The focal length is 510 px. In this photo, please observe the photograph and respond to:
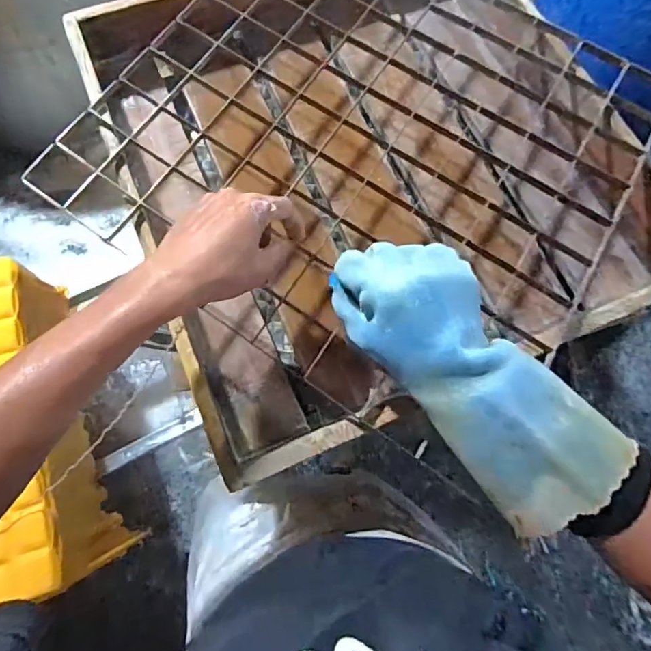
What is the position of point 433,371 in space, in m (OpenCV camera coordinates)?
(0.075, 0.030, 0.398)

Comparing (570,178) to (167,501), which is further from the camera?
(167,501)

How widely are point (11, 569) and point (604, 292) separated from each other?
869 mm

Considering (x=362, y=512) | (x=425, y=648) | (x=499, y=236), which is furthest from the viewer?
(x=362, y=512)

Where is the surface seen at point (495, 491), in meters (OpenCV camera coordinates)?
(0.116, 0.113, 0.409)

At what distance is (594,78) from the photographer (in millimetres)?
611

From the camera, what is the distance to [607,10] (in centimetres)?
123.0

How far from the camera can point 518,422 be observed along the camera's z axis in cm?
39.0

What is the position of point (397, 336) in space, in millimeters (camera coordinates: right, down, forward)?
(51, 4, 399)

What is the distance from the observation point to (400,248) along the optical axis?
415mm

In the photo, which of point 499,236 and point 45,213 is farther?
point 45,213

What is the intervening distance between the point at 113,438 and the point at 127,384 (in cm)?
15.4

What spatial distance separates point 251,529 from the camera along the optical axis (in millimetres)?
717

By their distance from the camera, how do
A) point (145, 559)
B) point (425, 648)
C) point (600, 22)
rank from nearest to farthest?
1. point (425, 648)
2. point (600, 22)
3. point (145, 559)

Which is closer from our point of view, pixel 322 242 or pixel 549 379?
pixel 549 379

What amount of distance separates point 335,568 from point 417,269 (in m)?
0.260

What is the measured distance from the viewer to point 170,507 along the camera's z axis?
141.6cm

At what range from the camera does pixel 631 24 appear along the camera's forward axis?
1228 millimetres

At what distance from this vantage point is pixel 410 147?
640 mm

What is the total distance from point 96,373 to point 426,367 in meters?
0.238

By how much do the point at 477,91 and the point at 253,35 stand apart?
0.311 metres

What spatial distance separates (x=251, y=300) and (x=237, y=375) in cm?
8.3

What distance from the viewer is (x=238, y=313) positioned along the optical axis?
0.567 metres
